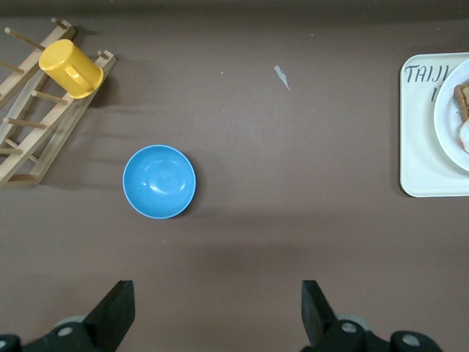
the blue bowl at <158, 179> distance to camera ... 55.5 centimetres
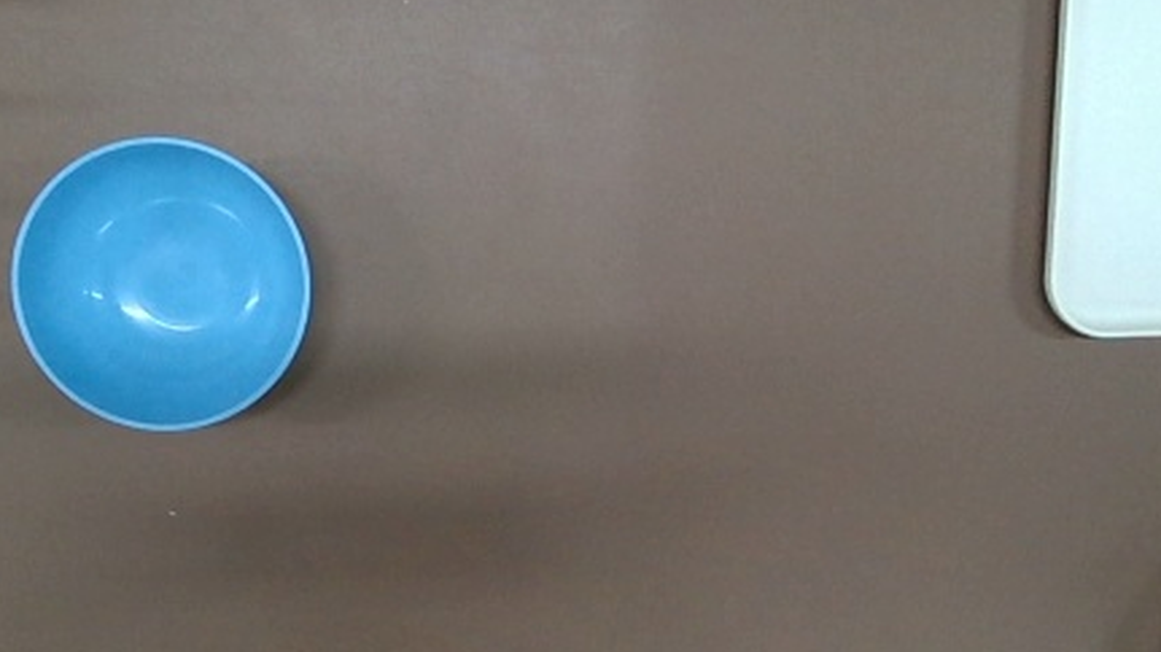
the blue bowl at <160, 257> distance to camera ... 51.4 centimetres
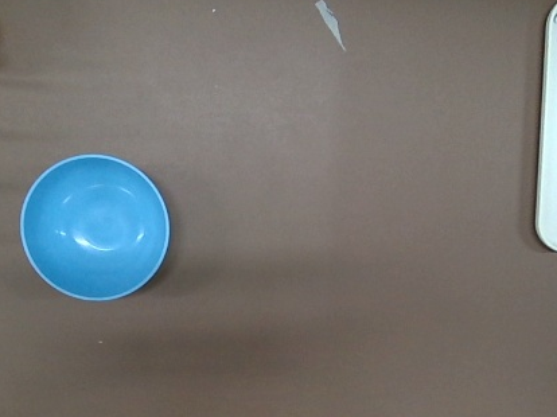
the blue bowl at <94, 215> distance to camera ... 51.5 centimetres
